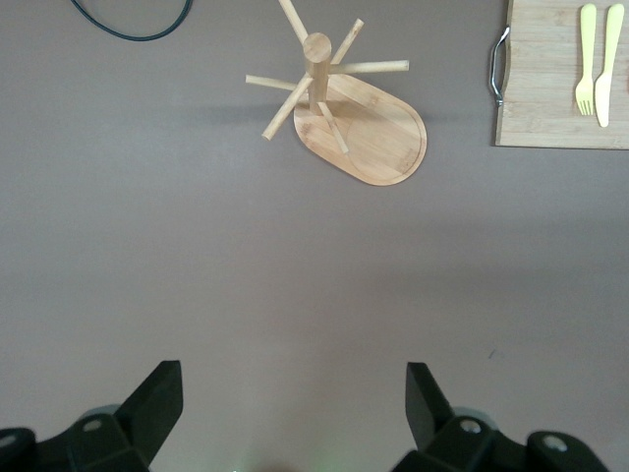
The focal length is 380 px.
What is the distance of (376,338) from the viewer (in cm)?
66.5

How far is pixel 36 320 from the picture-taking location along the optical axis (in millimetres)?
658

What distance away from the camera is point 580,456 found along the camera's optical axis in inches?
3.59

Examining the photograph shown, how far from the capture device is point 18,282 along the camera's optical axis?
0.648 meters

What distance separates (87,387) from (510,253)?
779 mm

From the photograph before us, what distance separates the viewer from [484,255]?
0.641m

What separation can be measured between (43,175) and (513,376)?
2.869ft

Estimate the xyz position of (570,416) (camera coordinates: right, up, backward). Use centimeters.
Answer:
(46.1, -32.1, -68.8)

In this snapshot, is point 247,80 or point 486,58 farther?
point 486,58

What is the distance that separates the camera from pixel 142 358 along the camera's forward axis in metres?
0.670

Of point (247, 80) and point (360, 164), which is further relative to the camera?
point (360, 164)

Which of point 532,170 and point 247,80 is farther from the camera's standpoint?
point 532,170

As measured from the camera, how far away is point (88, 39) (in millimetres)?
589

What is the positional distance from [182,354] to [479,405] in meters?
0.540

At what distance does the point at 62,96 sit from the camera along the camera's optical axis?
23.67 inches

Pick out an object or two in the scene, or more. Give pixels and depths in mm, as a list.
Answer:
- rack [378, 133]: 601 mm

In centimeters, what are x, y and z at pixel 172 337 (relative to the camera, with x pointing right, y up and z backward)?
(-25.4, -17.1, -66.4)

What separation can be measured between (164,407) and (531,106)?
0.651m
